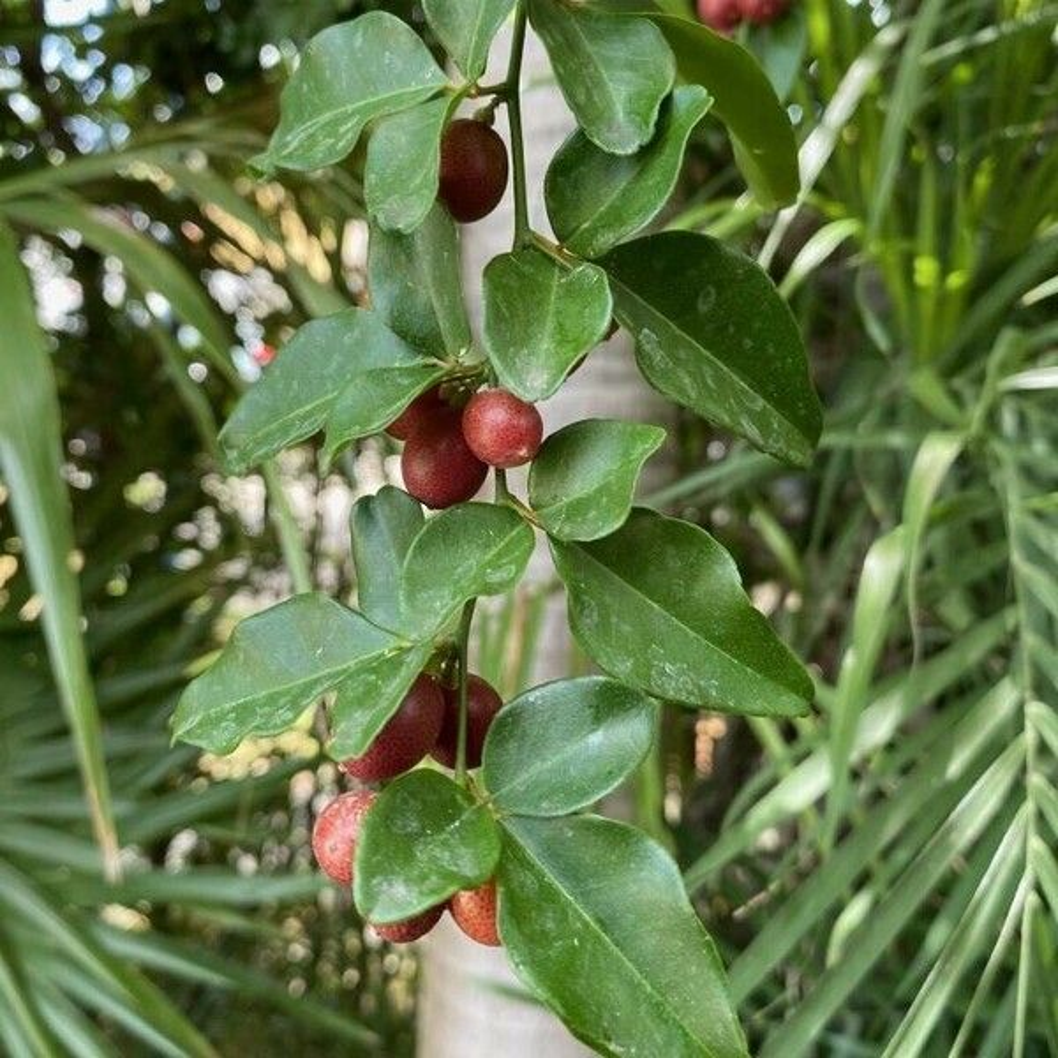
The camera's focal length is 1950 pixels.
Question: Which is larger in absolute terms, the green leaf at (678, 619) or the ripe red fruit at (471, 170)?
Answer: green leaf

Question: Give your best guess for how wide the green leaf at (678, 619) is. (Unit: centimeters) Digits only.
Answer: 2.2

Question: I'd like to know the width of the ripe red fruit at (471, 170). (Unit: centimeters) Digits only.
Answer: 1.0

